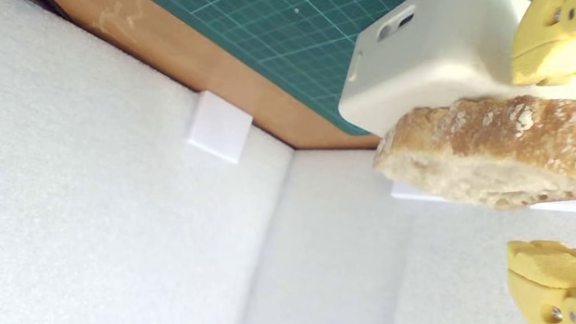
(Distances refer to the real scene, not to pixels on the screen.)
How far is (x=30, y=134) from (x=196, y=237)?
0.688 ft

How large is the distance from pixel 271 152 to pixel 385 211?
0.190 metres

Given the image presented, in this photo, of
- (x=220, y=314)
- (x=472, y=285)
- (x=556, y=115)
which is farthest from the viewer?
(x=220, y=314)

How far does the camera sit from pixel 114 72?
0.454 m

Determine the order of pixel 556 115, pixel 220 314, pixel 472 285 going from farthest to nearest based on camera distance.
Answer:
pixel 220 314, pixel 472 285, pixel 556 115

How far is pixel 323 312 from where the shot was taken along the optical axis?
0.491m

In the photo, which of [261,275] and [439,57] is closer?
[439,57]

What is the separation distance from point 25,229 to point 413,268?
0.380 m

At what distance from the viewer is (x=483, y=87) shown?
0.708 ft

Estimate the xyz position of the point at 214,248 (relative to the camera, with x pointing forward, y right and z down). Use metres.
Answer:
(0.531, -0.093, 0.108)

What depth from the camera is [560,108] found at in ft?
0.603

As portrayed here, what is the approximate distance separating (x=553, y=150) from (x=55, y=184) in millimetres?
412

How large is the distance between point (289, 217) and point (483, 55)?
1.313 feet

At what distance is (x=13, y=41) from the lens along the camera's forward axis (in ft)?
1.293

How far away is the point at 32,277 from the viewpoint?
1.309ft

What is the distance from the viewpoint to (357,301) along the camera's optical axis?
46.8cm

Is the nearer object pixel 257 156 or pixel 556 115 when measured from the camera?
pixel 556 115

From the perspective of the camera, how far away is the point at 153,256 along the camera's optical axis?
0.477 m

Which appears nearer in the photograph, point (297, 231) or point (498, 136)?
point (498, 136)

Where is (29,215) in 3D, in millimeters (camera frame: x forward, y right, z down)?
(399, -243, 50)

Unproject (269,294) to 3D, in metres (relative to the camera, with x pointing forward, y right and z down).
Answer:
(0.553, -0.024, 0.174)

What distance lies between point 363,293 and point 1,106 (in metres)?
0.403

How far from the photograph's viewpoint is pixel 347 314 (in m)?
0.470
